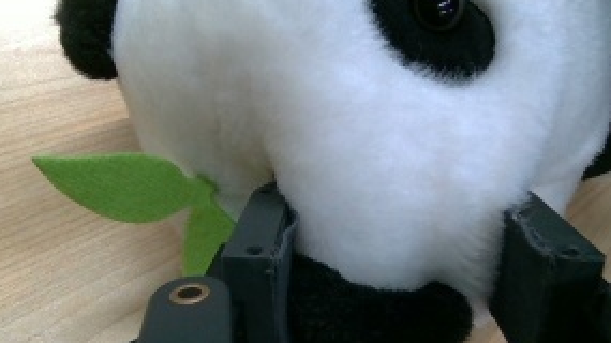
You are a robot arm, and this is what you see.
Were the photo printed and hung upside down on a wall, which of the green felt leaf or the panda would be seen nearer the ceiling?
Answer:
The green felt leaf
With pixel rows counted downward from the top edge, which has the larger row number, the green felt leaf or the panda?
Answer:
The green felt leaf
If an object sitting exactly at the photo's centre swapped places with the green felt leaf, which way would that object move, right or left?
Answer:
Left
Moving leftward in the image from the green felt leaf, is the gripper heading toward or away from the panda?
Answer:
Away from
